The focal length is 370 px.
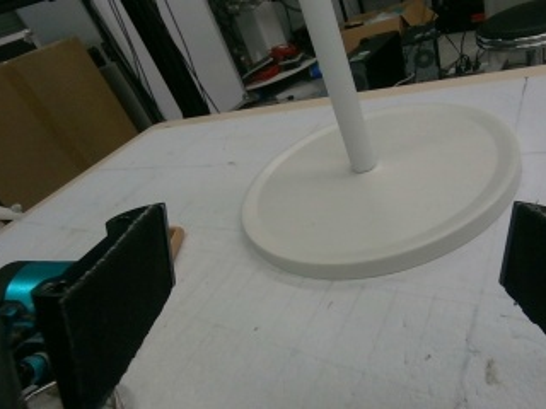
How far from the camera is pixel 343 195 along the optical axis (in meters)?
0.261

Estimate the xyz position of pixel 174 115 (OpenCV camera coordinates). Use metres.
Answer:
(-0.409, -0.377, 1.589)

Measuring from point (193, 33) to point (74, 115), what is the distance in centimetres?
93.1

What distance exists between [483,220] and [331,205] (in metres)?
0.097

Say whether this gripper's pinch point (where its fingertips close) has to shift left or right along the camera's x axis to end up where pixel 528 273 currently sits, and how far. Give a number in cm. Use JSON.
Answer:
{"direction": "right", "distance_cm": 4.4}

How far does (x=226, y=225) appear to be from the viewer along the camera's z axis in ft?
1.036

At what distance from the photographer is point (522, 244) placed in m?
0.084

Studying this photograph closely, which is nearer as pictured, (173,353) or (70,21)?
(173,353)

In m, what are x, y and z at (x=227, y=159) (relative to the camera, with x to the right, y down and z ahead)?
(-0.052, -0.053, 0.438)

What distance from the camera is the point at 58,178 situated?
6.179 feet

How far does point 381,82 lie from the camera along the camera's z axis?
163.8 centimetres

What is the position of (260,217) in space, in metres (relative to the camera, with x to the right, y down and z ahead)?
(-0.009, 0.010, 0.281)

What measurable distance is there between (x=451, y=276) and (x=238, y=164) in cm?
27.5

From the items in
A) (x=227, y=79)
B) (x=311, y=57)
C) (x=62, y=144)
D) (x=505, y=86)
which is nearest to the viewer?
(x=505, y=86)

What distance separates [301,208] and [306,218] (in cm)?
1.5

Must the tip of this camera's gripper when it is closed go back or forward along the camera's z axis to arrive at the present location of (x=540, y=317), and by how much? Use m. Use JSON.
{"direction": "back", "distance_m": 0.031}

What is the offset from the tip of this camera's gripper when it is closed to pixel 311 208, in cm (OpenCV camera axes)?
(1.2, -0.3, 15.3)

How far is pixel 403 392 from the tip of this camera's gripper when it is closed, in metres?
0.090

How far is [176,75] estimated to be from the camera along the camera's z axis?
1.437m

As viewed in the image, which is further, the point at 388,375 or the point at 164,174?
the point at 164,174

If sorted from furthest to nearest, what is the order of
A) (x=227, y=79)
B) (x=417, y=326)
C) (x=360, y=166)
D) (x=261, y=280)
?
(x=227, y=79) > (x=360, y=166) > (x=261, y=280) > (x=417, y=326)

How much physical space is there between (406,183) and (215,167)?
24.3 cm

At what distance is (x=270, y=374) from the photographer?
0.601 feet

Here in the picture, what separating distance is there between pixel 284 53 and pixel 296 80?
8.69 inches

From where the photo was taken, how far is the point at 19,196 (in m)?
1.766

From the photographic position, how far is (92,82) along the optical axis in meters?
1.988

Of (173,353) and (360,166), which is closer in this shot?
(173,353)
